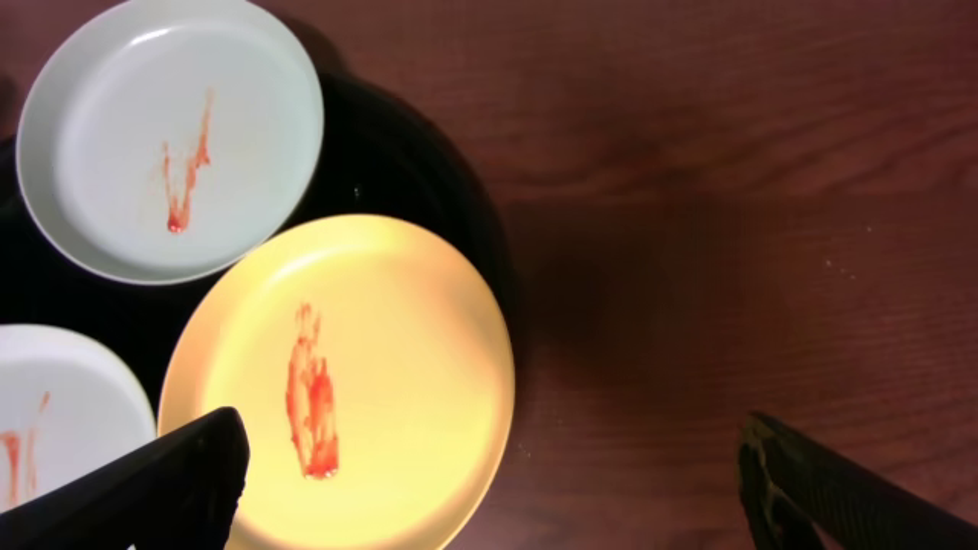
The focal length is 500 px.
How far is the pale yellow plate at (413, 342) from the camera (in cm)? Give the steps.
True span ≈ 18.1 cm
Edges: (165, 382), (514, 382)
Apparent span = 514 − 165 = 349 px
Distance from the camera = focal length × true span / apparent span = 500 × 18.1 / 349 = 25.9 cm
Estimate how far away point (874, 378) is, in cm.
26.2
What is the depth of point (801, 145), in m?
0.308
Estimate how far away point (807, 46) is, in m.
0.331
